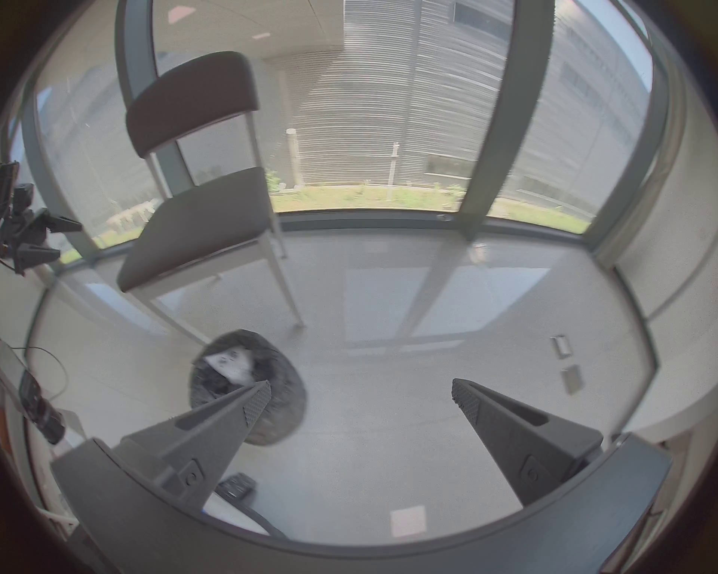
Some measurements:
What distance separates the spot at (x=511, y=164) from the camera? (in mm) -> 598 mm.
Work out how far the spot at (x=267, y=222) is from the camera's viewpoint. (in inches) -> 12.7 in.
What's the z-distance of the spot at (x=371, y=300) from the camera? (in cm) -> 75.2 cm.
